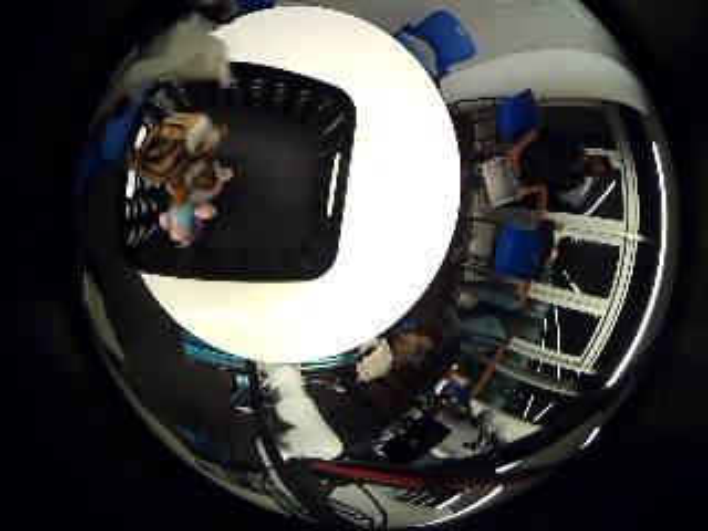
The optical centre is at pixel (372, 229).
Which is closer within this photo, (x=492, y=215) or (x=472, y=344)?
(x=472, y=344)

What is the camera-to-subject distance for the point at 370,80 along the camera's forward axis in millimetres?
361

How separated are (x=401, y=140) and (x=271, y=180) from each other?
0.362m

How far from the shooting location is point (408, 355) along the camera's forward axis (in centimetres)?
111.7

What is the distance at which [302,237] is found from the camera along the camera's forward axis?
325 mm

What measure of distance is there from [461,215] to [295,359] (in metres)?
2.434

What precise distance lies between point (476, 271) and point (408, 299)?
152.9 cm

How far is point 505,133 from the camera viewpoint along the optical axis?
42.69 inches

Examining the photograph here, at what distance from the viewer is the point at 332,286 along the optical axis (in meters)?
0.382

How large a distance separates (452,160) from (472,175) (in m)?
1.722

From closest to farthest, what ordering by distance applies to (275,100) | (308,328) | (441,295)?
(275,100) → (308,328) → (441,295)

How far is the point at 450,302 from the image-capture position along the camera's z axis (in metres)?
2.276

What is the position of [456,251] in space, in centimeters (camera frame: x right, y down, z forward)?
(118.1, 36.1, 225.4)

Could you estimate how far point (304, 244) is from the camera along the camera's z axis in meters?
0.322

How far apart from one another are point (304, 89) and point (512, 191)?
1472 millimetres

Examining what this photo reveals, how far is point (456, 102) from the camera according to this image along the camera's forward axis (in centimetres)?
143.1

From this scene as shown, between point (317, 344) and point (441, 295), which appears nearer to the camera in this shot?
point (317, 344)

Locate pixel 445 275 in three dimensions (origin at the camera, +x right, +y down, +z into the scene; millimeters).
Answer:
(796, 558, 1757)

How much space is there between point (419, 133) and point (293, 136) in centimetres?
38.6

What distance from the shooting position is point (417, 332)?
1194 millimetres

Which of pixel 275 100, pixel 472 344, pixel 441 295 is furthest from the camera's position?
pixel 441 295

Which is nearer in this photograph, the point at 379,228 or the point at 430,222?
the point at 379,228

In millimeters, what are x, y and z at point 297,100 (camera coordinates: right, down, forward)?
(-131, -210, 218)
